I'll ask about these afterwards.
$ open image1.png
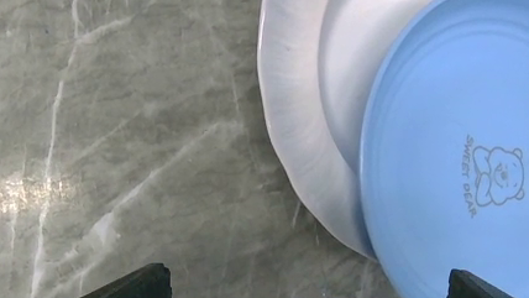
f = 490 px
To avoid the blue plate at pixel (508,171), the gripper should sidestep left.
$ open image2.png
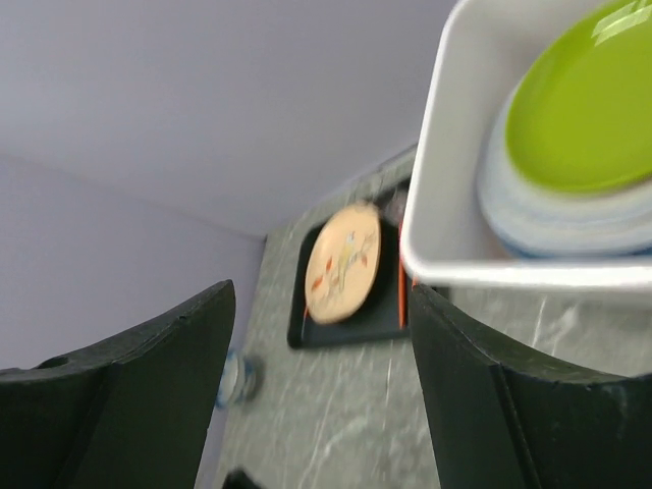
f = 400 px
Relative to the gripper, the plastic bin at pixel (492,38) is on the right.
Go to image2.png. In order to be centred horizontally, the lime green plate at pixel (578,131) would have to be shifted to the left.
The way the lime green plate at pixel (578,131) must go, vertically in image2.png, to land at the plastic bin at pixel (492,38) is up.
